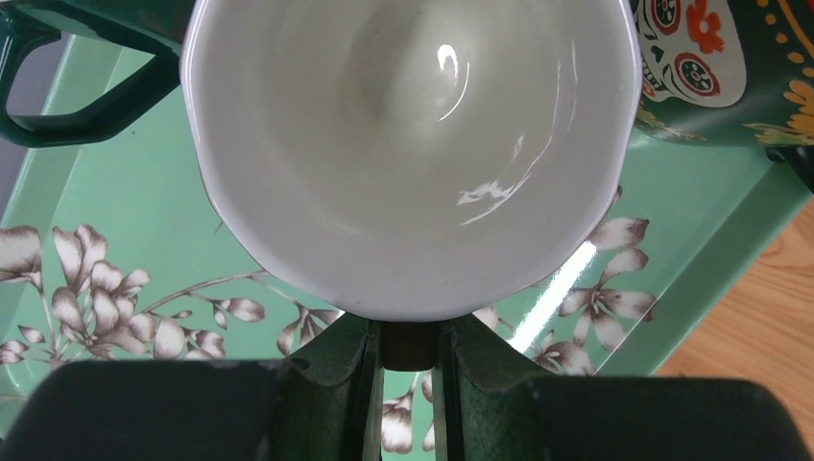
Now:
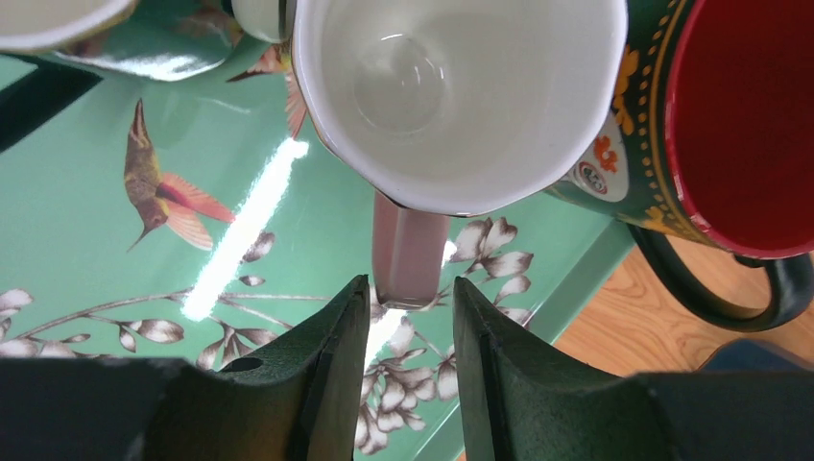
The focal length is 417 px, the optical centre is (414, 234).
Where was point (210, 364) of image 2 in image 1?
[290, 345]
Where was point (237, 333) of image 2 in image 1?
[311, 314]
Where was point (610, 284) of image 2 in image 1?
[781, 260]
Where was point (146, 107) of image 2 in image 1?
hidden
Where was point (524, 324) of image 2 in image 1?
[646, 312]
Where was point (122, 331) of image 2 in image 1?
[215, 309]
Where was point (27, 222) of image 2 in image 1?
[143, 210]
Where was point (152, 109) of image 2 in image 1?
hidden
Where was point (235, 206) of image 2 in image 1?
hidden
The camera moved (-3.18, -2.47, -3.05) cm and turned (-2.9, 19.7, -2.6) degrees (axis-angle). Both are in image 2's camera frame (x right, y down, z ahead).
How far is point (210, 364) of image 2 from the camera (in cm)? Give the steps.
Match in image 1: (290, 345)
Lens distortion: small
Without the rotation = (290, 345) rotated by (2.9, -19.7, 2.6) degrees = (105, 331)
Disparity in x = 105 − 210 = -105 px
Pixels from centre = 105 − 414 = -309 px
Depth = (focal length × move right − pixels from centre × move ahead) ÷ disparity = (417 × (-3.18) − (-309) × (-3.05)) ÷ (-105) = (-1326.06 − 942.45) ÷ (-105) = -2268.51 ÷ (-105) = 21.6 cm
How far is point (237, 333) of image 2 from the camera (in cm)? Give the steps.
Match in image 1: (311, 314)
Lens distortion: small
Without the rotation = (311, 314) rotated by (2.9, -19.7, 2.6) degrees = (135, 294)
Disparity in x = 135 − 237 = -102 px
Pixels from centre = 135 − 414 = -279 px
Depth = (focal length × move right − pixels from centre × move ahead) ÷ disparity = (417 × (-3.18) − (-279) × (-3.05)) ÷ (-102) = (-1326.06 − 850.95) ÷ (-102) = -2177.01 ÷ (-102) = 21.3 cm
